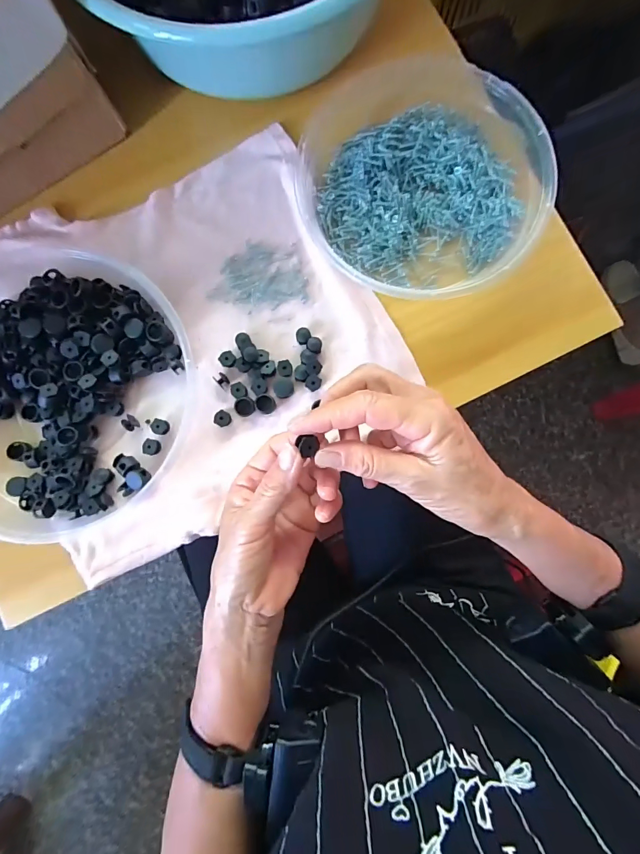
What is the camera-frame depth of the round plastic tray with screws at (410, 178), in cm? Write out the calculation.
Edges: (296, 176), (558, 176)
Real size across the line of sight ~ 22.3 cm
Size in pixels = 558 - 296 = 262 px
Focal length ~ 380 px
Depth = focal length * real size / size in pixels = 380 * 22.3 / 262 = 32.3 cm
